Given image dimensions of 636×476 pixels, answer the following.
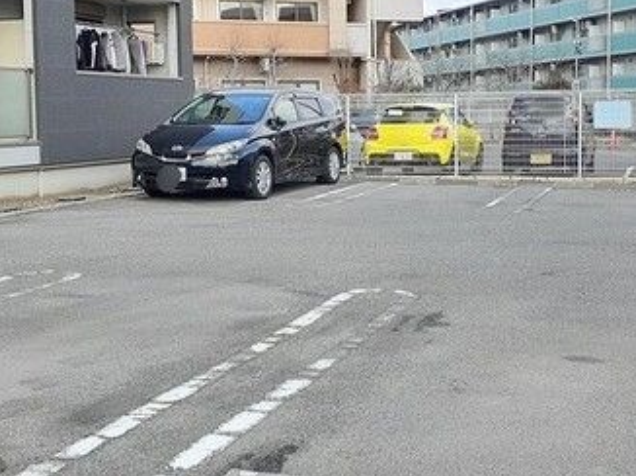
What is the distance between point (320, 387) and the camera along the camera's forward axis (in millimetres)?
5591

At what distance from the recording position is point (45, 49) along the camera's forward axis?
16.0 metres

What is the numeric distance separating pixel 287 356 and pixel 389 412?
1257 mm

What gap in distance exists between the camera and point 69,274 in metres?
9.21

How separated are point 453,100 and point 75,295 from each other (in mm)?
13891

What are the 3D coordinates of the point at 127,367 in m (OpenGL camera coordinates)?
(-1.11, -0.75, -6.04)

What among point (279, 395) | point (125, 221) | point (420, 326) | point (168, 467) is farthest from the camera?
point (125, 221)

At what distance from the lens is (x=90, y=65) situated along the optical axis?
17726 mm

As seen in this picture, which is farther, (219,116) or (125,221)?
(219,116)

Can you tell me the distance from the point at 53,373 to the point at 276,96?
11056mm

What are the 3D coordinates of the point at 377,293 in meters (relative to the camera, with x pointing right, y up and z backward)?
(0.48, -0.44, -8.16)

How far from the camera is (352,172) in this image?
69.5 ft

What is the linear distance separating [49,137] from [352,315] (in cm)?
1017

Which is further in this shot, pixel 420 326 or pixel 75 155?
pixel 75 155

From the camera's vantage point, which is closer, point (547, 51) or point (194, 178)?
point (194, 178)

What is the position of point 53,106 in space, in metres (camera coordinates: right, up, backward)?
(-4.22, 2.12, -16.31)

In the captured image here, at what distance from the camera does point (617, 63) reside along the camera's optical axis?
60914mm

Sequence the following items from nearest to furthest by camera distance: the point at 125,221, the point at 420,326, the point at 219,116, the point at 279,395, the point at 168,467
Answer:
the point at 168,467 < the point at 279,395 < the point at 420,326 < the point at 125,221 < the point at 219,116

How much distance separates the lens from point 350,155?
2150 cm

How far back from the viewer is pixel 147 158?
15467mm

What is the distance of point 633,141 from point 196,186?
8.93m

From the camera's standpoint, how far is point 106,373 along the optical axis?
5929 millimetres

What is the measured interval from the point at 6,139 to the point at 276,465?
40.0ft
